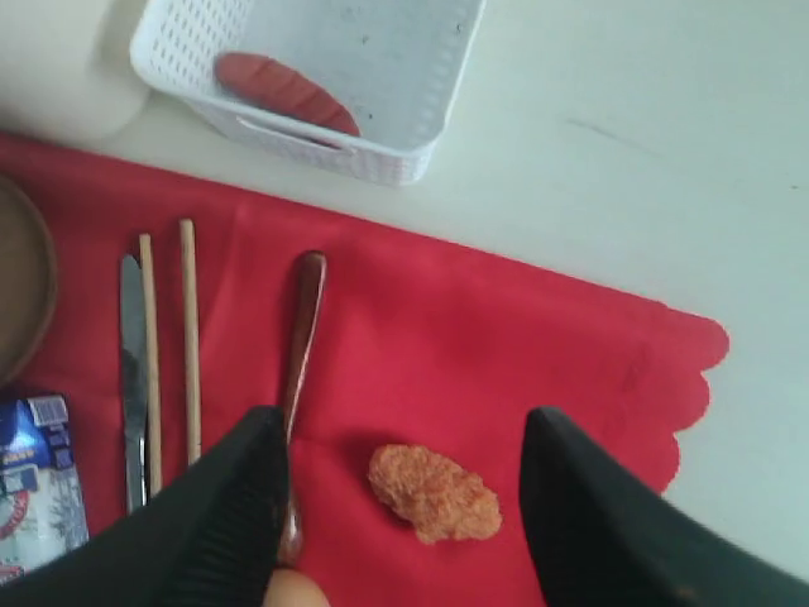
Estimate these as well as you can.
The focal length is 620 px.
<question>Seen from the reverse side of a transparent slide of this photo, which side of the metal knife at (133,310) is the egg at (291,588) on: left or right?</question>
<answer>left</answer>
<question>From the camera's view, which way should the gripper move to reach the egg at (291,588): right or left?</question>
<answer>left</answer>
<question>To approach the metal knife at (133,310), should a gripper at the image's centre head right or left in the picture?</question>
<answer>left</answer>
